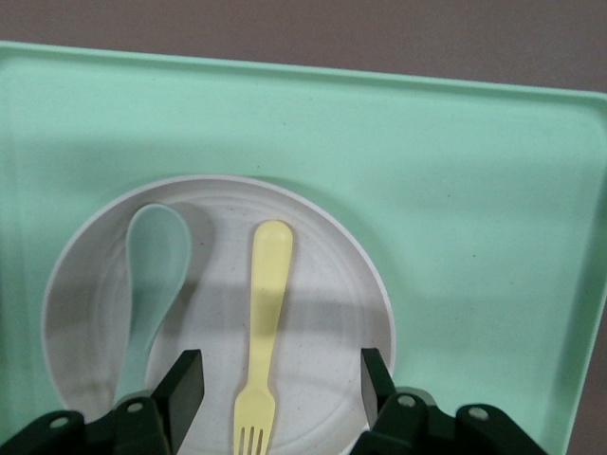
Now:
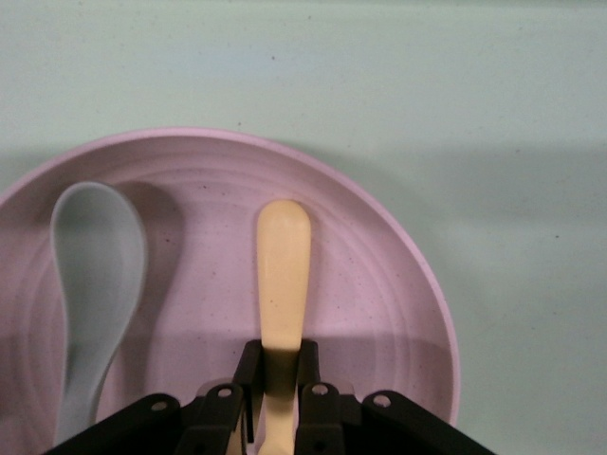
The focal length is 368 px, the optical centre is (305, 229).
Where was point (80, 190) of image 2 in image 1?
[149, 209]
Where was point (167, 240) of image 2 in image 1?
[202, 244]
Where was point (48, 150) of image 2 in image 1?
[121, 176]
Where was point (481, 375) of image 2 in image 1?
[417, 350]
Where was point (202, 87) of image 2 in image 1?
[233, 139]
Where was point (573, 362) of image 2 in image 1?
[482, 344]
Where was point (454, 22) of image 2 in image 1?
[409, 106]
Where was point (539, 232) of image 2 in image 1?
[462, 252]
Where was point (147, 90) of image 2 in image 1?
[194, 139]
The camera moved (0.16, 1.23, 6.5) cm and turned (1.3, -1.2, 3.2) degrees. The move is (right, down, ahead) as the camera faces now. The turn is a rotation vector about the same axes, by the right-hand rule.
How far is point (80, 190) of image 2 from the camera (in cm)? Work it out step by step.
Match in image 1: (149, 209)
Lens distortion: small
Without the rotation = (149, 209) rotated by (-1.3, 1.2, -3.2) degrees = (157, 226)
Shift in x = 157 - 80 = 77 px
Pixels from centre = 157 - 305 = -148 px
Depth = (focal length * move right - pixels from centre * move ahead) / shift = (368 * 0.16 - (-148) * 6.5) / 77 = (58.88 - (-962)) / 77 = 1020.88 / 77 = 13.3 cm
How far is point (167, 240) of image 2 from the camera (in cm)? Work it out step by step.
Match in image 1: (202, 244)
Lens distortion: small
Without the rotation = (202, 244) rotated by (-1.3, 1.2, -3.2) degrees = (211, 258)
Shift in x = 211 - 167 = 44 px
Pixels from centre = 211 - 305 = -94 px
Depth = (focal length * move right - pixels from centre * move ahead) / shift = (368 * 0.16 - (-94) * 6.5) / 44 = (58.88 - (-611)) / 44 = 669.88 / 44 = 15.2 cm
